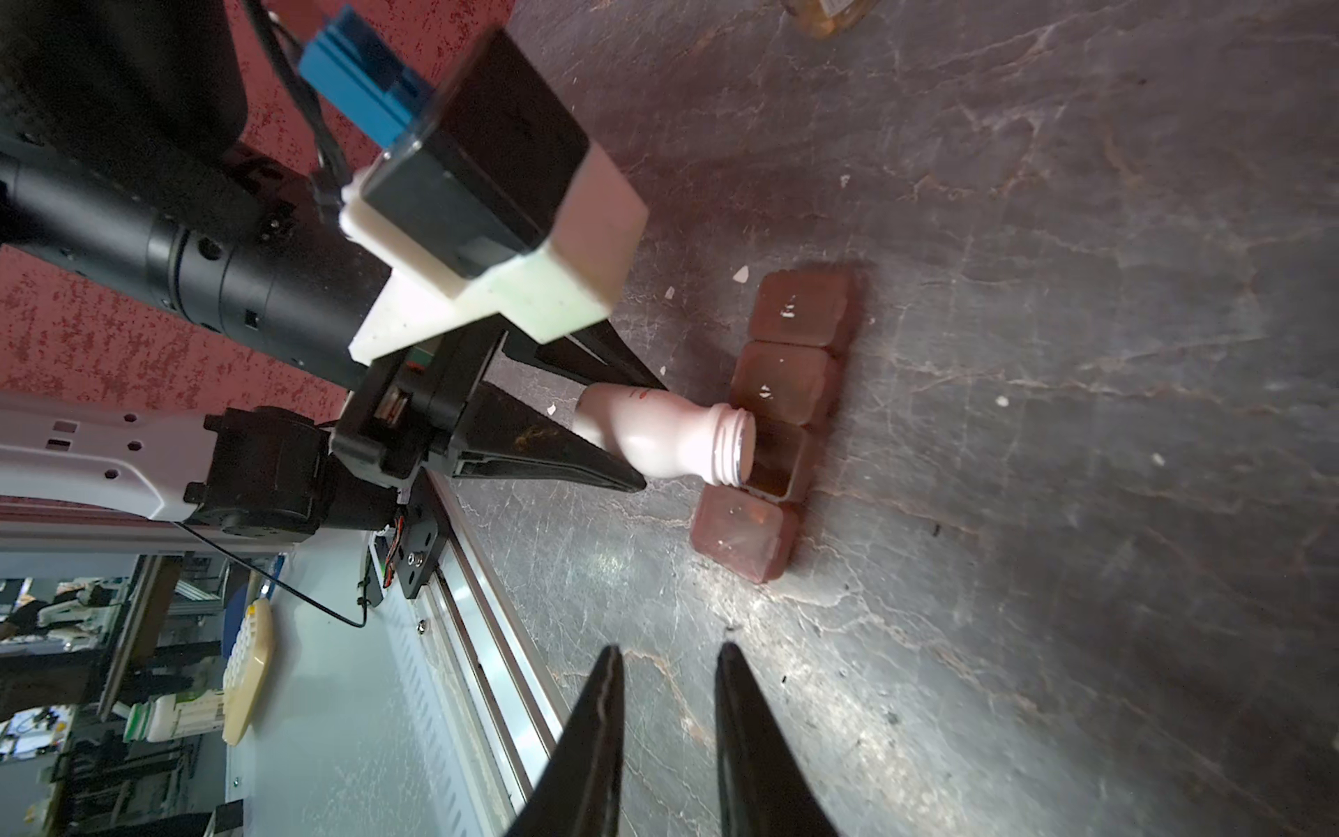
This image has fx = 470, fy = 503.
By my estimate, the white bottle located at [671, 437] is 17.8 centimetres from the camera.
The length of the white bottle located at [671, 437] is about 7.3 centimetres.
